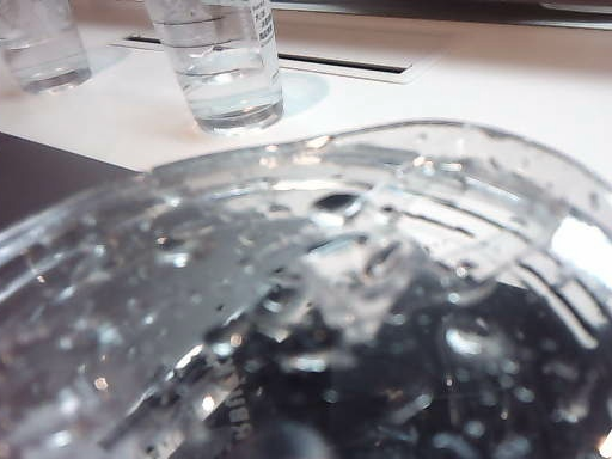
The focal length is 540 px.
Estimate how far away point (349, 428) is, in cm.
17.3
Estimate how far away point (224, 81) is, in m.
0.35
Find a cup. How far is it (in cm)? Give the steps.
Position in the image: (36, 36)
Endpoints: (0, 51), (76, 30)
Span in pixels = sqrt((76 - 0)**2 + (51 - 30)**2) = 79 px
True span ~ 6.7 cm
Depth = focal length * true span / span in pixels = 540 * 6.7 / 79 = 45.8 cm
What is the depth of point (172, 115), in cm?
42.3
